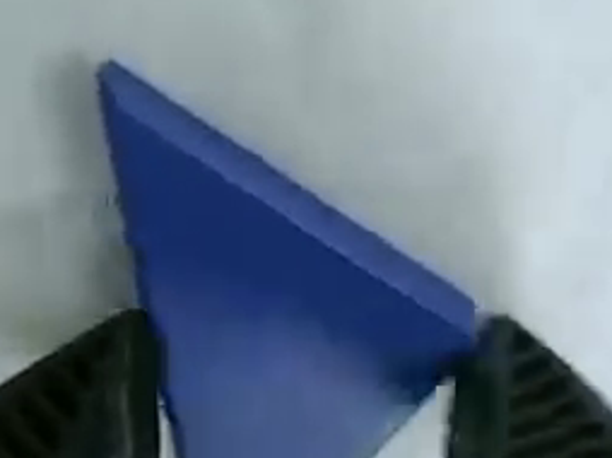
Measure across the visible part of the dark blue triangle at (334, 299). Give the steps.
Physical size ≈ 3.0 cm
Opposite edges: (159, 341), (436, 275)
Size in the image = sqrt((436 - 159)^2 + (341 - 275)^2) = 285 px
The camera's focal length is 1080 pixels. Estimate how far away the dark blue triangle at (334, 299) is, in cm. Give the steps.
Depth = focal length * physical size / size in the image = 1080 * 3.0 / 285 = 11.4 cm
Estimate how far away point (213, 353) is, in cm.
11.6
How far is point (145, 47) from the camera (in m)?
0.106
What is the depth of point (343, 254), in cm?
11.0
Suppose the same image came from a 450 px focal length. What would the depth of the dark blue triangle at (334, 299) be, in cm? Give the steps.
Depth = focal length * physical size / size in the image = 450 * 3.0 / 285 = 4.7 cm
